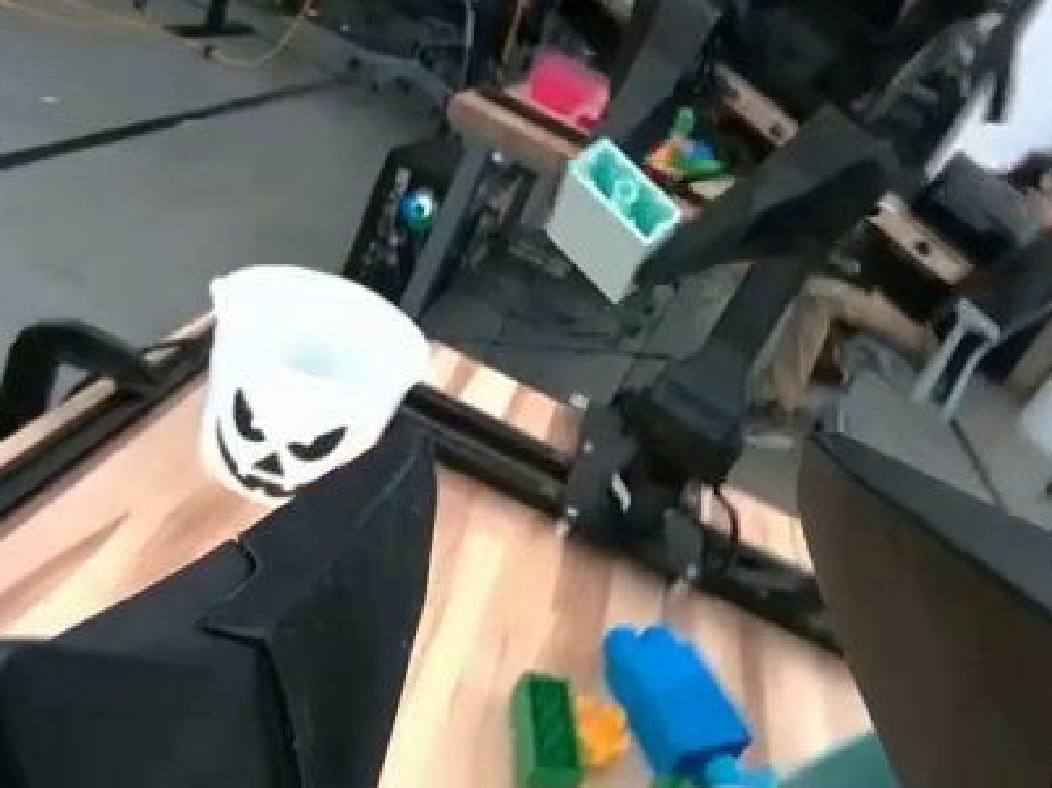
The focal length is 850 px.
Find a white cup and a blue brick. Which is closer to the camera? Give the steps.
White cup: at (317, 346), depth ≈ 61.4 cm
Blue brick: at (689, 726), depth ≈ 51.8 cm
Depths: 51.8 < 61.4
Closer: blue brick
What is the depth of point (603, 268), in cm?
25.8
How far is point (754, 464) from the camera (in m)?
2.88
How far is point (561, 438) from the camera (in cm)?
80.0
